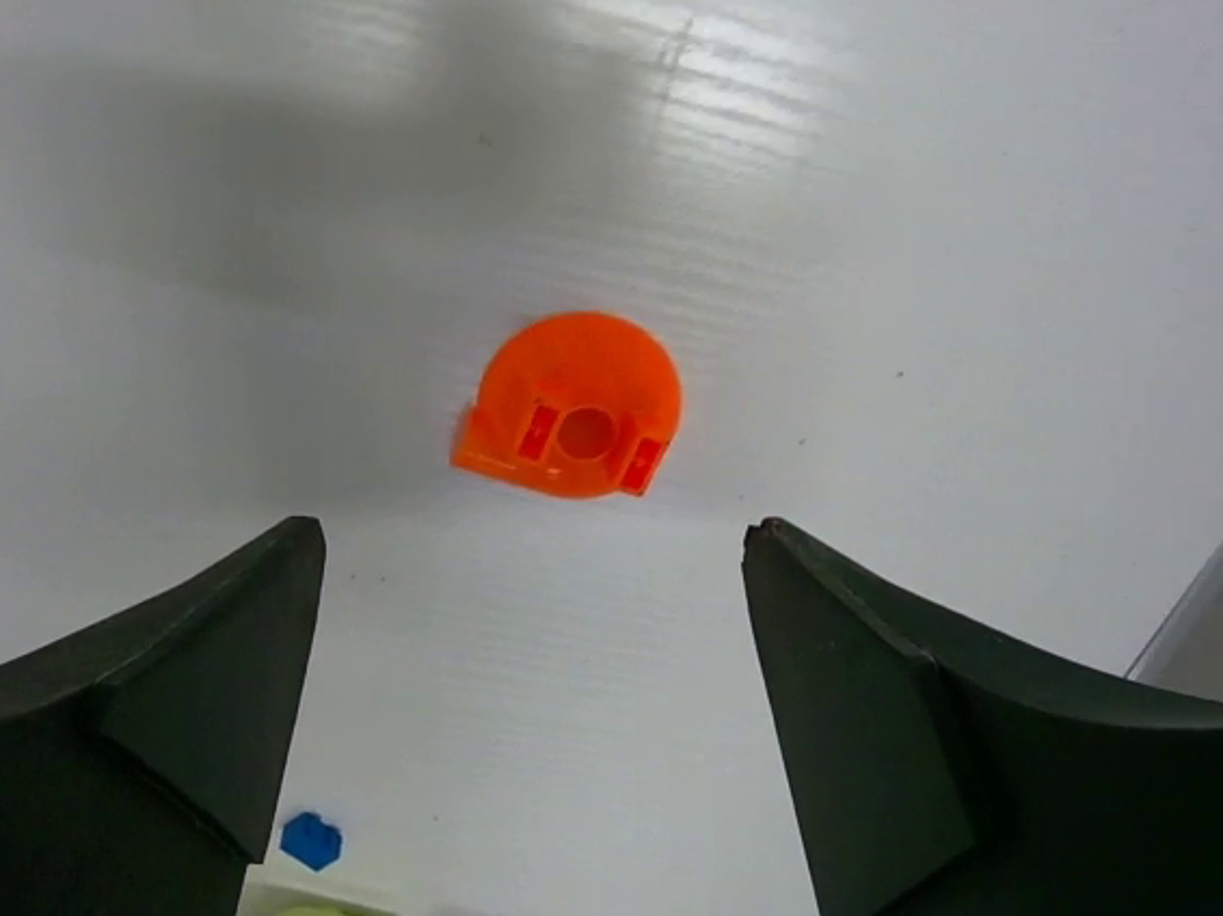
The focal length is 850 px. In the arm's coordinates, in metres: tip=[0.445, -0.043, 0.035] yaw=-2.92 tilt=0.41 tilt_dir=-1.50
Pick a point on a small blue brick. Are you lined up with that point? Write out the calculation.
Small blue brick: at (312, 841)
Spot straight below the gripper: (521, 434)
Gap right in the picture ≈ -0.064 m
Gap up in the picture ≈ -0.142 m
Picture right, in the arm's axes = (cos(yaw), sin(yaw)) = (cos(-2.92), sin(-2.92)) = (-0.976, -0.220)
Picture up, in the arm's axes = (-sin(yaw), cos(yaw)) = (0.220, -0.976)
Move = gap right × picture right + gap up × picture up = -0.064 × (-0.976, -0.220) + (-0.142) × (0.220, -0.976) = (0.031, 0.153) m
Target = tip + move = (0.445, -0.043) + (0.031, 0.153) = (0.476, 0.110) m
Distance to move = √(0.031² + 0.153²) = 0.156 m
Lined up (within 0.02 m)? 0.156 ≥ 0.02, so no
